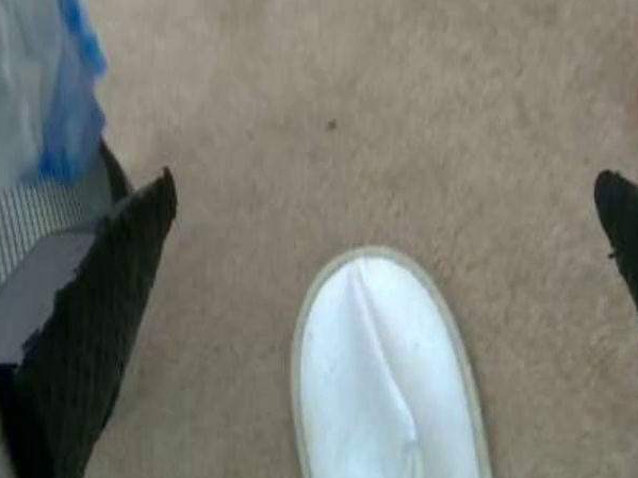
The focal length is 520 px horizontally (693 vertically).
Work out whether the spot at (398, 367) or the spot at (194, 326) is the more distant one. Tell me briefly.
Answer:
The spot at (194, 326) lies farther out.
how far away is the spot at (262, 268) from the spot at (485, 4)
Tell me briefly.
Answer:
Roughly 10.7in in a straight line.
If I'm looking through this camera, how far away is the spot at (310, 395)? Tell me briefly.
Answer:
I'd say 13.9in.
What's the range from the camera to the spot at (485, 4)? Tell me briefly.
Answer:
18.0in or so.
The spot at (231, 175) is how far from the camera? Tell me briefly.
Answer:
Its depth is about 19.0in.
